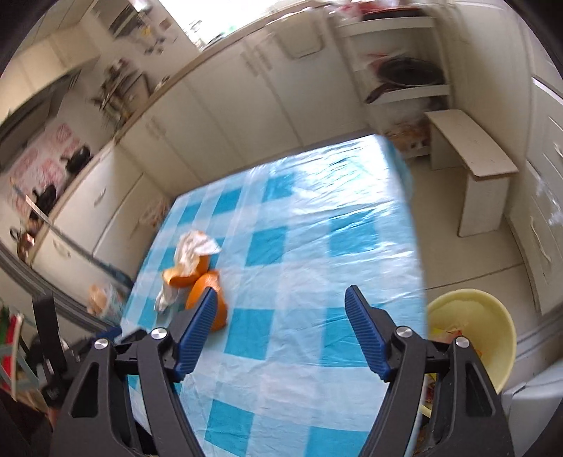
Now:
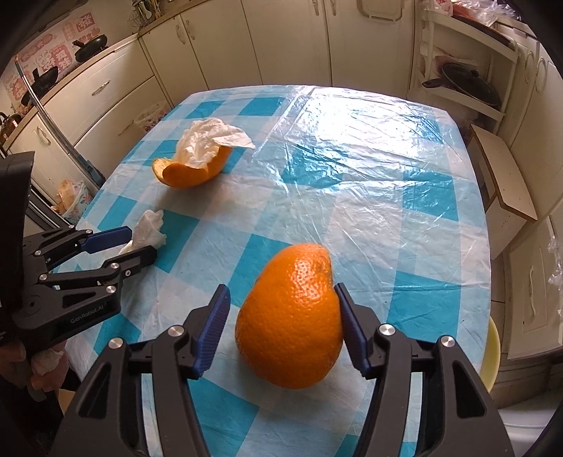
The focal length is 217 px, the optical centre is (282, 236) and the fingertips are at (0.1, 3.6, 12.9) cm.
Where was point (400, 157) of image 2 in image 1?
[327, 212]
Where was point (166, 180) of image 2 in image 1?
[173, 285]
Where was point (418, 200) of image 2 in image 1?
[342, 245]
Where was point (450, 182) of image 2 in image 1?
[371, 215]
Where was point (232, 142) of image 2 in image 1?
[205, 251]
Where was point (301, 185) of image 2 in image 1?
[258, 265]
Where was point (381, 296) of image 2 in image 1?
[316, 329]
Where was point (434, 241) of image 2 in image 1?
[356, 275]
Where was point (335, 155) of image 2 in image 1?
[278, 232]
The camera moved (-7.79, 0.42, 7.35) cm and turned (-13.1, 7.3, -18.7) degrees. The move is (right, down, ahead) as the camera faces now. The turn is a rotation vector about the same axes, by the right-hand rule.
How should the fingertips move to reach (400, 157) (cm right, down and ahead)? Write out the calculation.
Same point in image 1: (327, 212)
Lens distortion: too large to triangulate
Estimated depth ≈ 18.0 cm
Right of the camera ≈ 11.7 cm
Down from the camera ≈ -7.8 cm
Offset = (right, down, depth) - fingertips = (11.7, -7.8, 18.0) - (0.1, 3.6, 12.9) = (11.6, -11.4, 5.1) cm
Would closing now pinch that exact spot? no
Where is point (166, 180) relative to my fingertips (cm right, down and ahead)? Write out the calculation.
Same point in image 1: (173, 285)
Lens distortion: too large to triangulate
Estimated depth ≈ 16.0 cm
Right of the camera ≈ -9.8 cm
Down from the camera ≈ -4.8 cm
Offset = (right, down, depth) - fingertips = (-9.8, -4.8, 16.0) - (0.1, 3.6, 12.9) = (-9.9, -8.4, 3.1) cm
Would closing now pinch that exact spot? no
